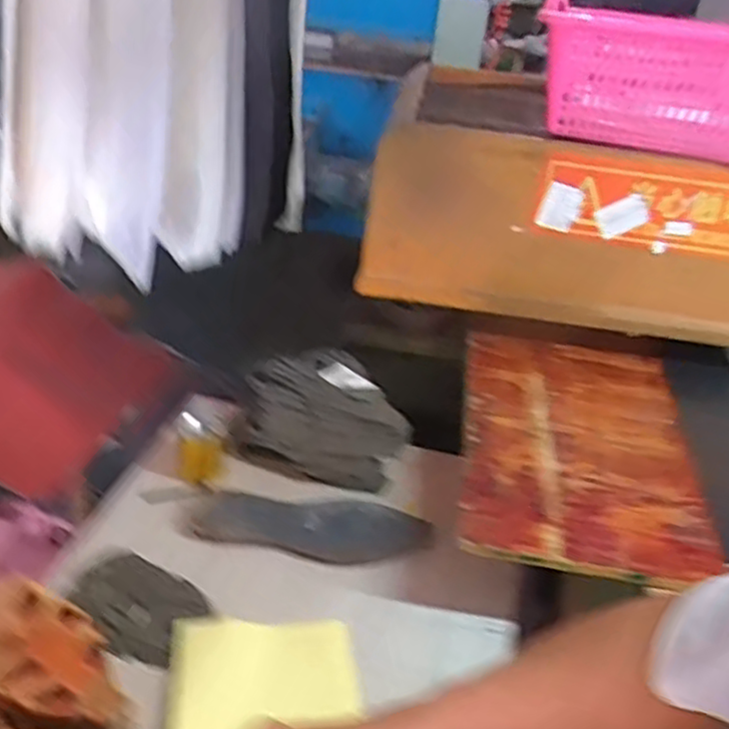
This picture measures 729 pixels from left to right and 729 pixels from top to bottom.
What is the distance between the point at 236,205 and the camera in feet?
2.010

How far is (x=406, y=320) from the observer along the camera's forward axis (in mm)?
1316

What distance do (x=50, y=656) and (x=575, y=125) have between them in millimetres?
1014

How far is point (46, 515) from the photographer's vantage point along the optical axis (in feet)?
5.697

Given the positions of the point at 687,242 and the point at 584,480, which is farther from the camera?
the point at 687,242

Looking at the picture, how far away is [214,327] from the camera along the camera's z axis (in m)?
2.096

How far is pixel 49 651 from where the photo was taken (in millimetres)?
757

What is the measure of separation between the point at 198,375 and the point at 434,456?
1.190m

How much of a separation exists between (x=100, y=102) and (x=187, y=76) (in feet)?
0.212

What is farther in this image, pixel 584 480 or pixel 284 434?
pixel 284 434

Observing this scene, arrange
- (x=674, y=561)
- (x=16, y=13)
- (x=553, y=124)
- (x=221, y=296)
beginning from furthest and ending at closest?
1. (x=221, y=296)
2. (x=553, y=124)
3. (x=674, y=561)
4. (x=16, y=13)

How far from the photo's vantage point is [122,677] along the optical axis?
84.3 centimetres

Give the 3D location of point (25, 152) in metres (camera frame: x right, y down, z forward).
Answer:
(-0.268, -0.167, 0.584)

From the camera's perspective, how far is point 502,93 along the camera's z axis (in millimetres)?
1507

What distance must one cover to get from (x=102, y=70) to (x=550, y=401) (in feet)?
2.662

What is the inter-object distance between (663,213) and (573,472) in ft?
1.434

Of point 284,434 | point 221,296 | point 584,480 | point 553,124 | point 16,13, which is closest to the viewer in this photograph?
point 16,13

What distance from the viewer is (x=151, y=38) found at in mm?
472

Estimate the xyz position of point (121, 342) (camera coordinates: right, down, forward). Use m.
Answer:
(-0.647, -0.057, 1.969)

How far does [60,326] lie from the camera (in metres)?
1.899

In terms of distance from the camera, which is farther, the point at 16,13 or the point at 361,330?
the point at 361,330

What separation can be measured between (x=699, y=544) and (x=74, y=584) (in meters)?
0.786

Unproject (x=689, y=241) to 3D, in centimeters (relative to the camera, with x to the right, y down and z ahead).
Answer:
(51.1, -19.3, 116.1)
